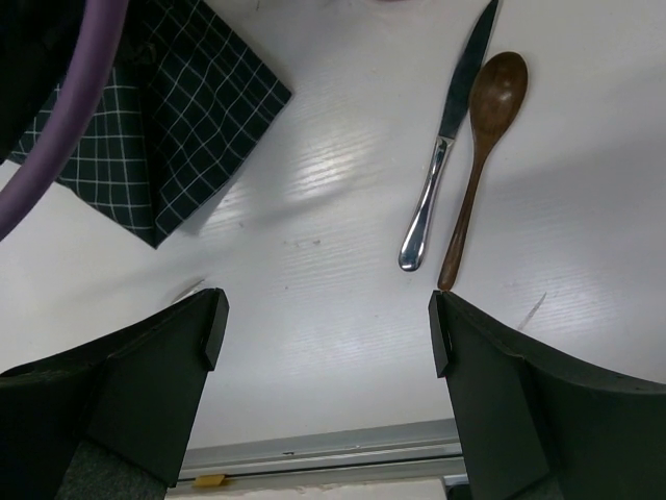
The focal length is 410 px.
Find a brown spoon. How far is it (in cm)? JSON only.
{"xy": [501, 83], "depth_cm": 24.9}
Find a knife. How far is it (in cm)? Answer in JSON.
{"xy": [412, 250], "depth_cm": 29.9}
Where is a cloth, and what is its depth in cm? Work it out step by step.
Pixel: (185, 108)
Endpoints: (97, 208), (228, 27)
Size in pixels = √((228 - 97)² + (208 - 27)²) = 223 px
Actual size ≈ 17.3 cm
Distance = focal length × actual size / size in pixels = 410 × 17.3 / 223 = 31.8 cm
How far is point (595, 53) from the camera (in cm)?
24.8
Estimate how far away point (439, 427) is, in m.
0.330
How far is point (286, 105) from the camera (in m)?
0.298
